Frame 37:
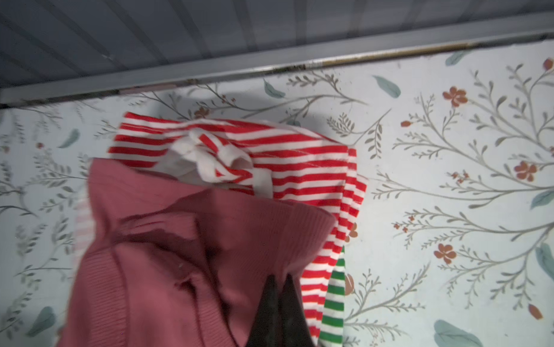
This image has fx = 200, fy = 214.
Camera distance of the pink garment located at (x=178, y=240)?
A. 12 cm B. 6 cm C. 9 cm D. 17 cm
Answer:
A. 12 cm
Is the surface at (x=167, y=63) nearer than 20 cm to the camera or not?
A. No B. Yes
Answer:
A. No
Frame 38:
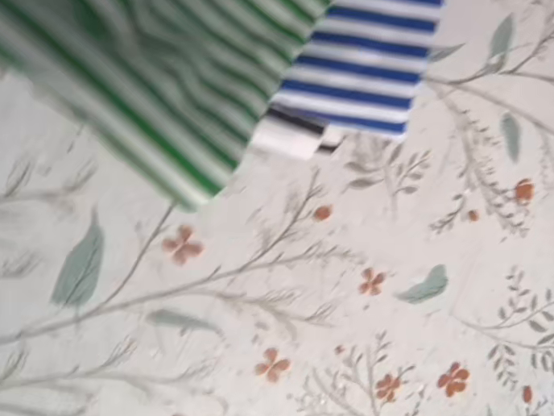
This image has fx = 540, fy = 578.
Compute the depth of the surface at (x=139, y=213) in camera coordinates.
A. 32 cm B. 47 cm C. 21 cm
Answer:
C. 21 cm
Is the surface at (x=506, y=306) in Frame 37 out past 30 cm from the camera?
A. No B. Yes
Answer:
A. No
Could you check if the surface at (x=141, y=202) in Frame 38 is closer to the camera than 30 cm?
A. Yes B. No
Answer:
A. Yes
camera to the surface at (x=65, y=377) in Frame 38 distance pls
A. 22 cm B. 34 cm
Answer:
A. 22 cm
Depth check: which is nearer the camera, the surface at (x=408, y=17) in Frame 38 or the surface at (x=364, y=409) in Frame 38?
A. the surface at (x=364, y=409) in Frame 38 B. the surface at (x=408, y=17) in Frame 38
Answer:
B. the surface at (x=408, y=17) in Frame 38
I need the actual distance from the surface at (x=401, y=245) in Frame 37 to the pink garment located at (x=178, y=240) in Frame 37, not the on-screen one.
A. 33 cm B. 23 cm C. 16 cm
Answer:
C. 16 cm
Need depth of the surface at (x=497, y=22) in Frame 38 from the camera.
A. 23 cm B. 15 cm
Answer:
A. 23 cm
